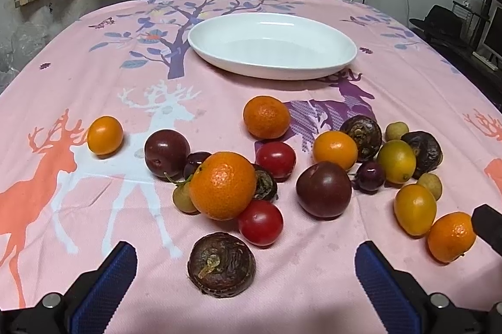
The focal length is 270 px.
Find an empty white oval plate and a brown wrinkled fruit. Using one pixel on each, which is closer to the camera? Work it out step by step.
Empty white oval plate: at (271, 47), depth ≈ 39.4 cm
Brown wrinkled fruit: at (222, 265), depth ≈ 15.0 cm
Compare the depths: 15.0 < 39.4
Answer: brown wrinkled fruit
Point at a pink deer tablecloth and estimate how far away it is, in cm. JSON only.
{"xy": [31, 128], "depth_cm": 25.5}
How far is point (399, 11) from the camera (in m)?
1.029
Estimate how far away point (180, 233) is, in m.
0.185
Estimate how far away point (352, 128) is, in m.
0.226
